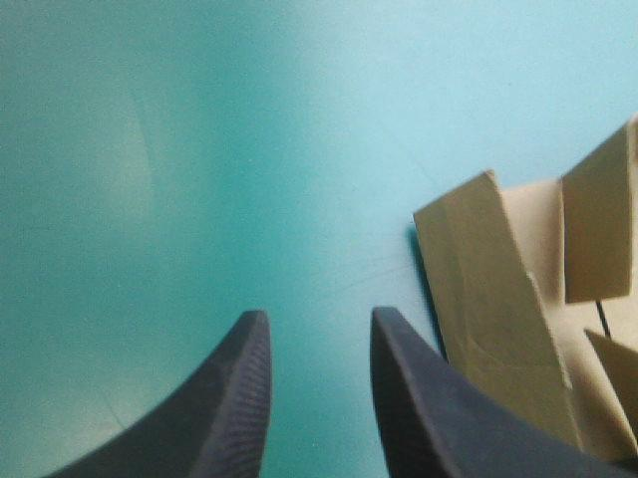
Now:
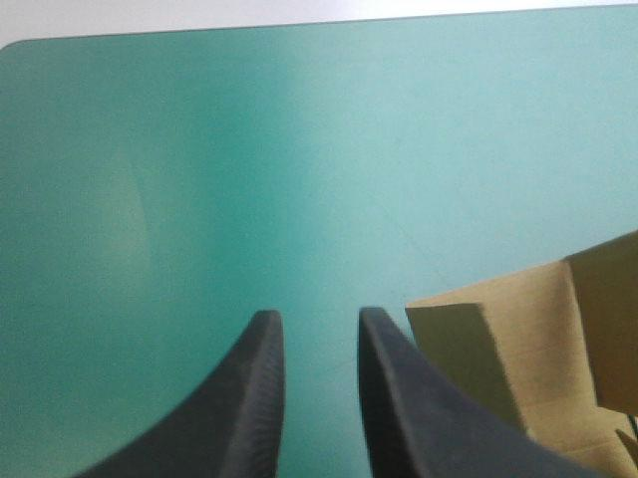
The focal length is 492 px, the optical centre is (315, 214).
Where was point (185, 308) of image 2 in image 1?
[187, 234]
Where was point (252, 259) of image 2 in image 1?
[255, 185]
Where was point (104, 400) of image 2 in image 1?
[109, 323]
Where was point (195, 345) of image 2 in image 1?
[199, 270]
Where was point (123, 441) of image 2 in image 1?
[129, 362]
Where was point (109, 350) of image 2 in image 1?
[112, 274]
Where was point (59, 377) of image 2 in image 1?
[63, 301]
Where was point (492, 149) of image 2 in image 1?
[509, 69]
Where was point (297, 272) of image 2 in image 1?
[301, 198]
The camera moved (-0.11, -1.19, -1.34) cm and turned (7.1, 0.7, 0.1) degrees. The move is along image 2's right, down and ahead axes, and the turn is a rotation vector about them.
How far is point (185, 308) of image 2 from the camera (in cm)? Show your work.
In image 1: (187, 234)
Lens distortion: small
With the camera's turn undone = (187, 234) rotated by (-7.1, -0.7, -0.1) degrees = (179, 296)
Parallax in y = 296 - 308 = -12 px
Pixels from centre = 296 - 214 = 82 px
Depth = (focal length × move down - pixels from centre × move ahead) / parallax = (492 × (-1.19) - 82 × (-1.34)) / (-12) = (-585.48 - (-109.88)) / (-12) = -475.6 / (-12) = 39.6 cm
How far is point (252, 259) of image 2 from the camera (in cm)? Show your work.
In image 1: (255, 185)
Lens distortion: small
With the camera's turn undone = (255, 185) rotated by (-7.1, -0.7, -0.1) degrees = (249, 246)
Parallax in y = 246 - 259 = -13 px
Pixels from centre = 246 - 214 = 32 px
Depth = (focal length × move down - pixels from centre × move ahead) / parallax = (492 × (-1.19) - 32 × (-1.34)) / (-13) = (-585.48 - (-42.88)) / (-13) = -542.6 / (-13) = 41.7 cm
